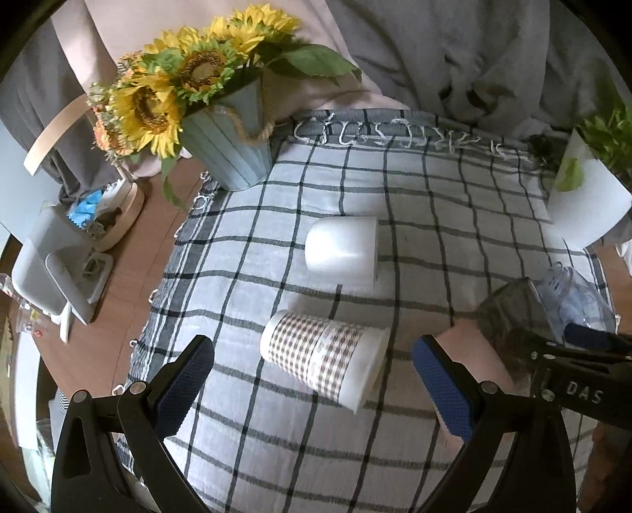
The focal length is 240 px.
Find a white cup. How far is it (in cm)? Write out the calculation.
Pixel: (342, 245)
Edges: (304, 249), (377, 252)
Span in pixels = √((377 - 304)² + (252 - 249)²) = 73 px
True span ≈ 6.6 cm
Depth = focal length · true span / span in pixels = 240 · 6.6 / 73 = 21.7 cm
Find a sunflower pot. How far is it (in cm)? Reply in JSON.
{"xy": [233, 146], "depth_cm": 27.7}
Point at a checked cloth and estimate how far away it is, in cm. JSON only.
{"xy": [435, 221], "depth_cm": 27.0}
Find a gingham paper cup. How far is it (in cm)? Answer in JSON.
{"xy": [324, 357], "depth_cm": 16.2}
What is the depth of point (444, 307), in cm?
22.1
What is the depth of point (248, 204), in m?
0.337
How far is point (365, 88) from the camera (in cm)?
33.6
